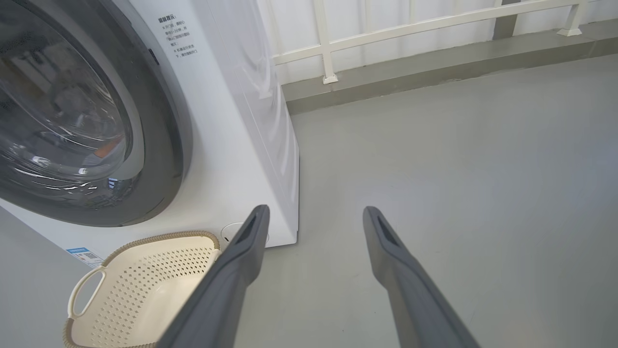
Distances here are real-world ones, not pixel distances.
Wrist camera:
**Question:** need distance point <257, 97> to point <481, 154>
**Answer:** 58.1cm

**Question:** quick check: point <481, 154> or point <502, 184> closer to cam?
**Answer:** point <502, 184>

**Question:** How far is point <108, 260> located from point <342, 109>?
**Answer:** 92.9cm

**Question:** Which one is deeper in the image, point <350, 326> or point <549, 30>?
**Answer:** point <549, 30>

**Question:** How much greater is the camera distance to point <342, 109> than to point <257, 97>?
**Answer:** 61.6cm

**Question:** Compute the depth of point <108, 260> in camera coordinates.
**Answer:** 48.5cm

**Question:** Distance between point <502, 184> and point <549, 30> please
**Answer:** 92.2cm

